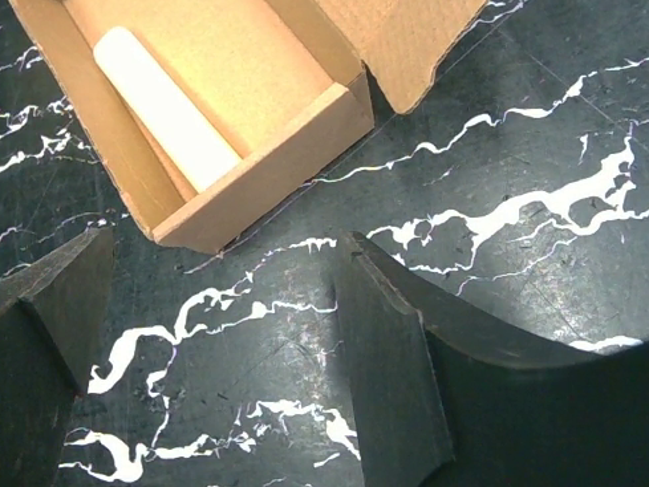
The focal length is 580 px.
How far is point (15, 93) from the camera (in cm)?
32.9
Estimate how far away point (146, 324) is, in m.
0.27
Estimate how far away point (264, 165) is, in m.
0.21
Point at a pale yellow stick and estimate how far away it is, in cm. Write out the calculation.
Position in the image: (203, 155)
Edge pixels: (143, 123), (181, 90)
Apparent size = √((181 - 143)² + (123 - 90)²) = 50 px
True size ≈ 2.4 cm
Distance from the camera = focal length × true size / apparent size = 580 × 2.4 / 50 = 27.8 cm
